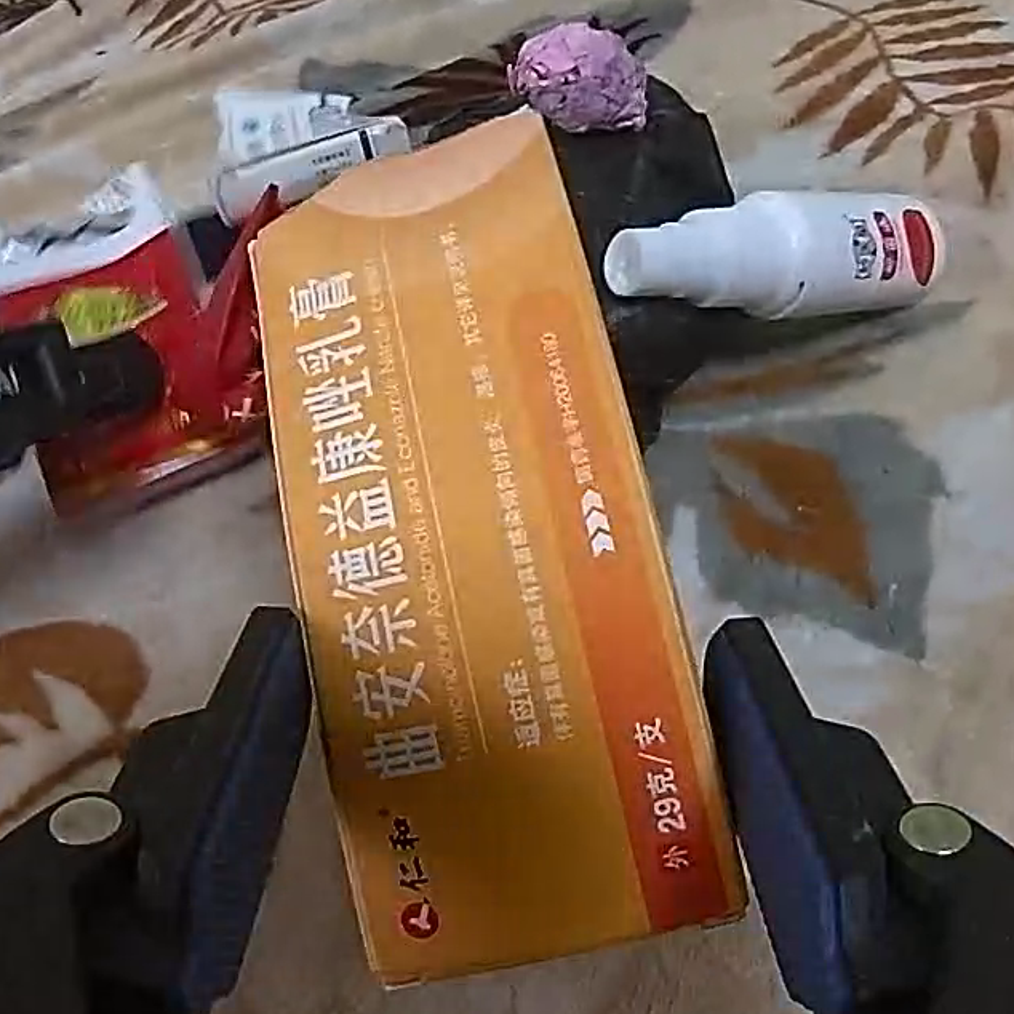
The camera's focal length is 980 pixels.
width of the orange ointment box at [506, 682]? (in mm) No need to be exact. Digits only.
44
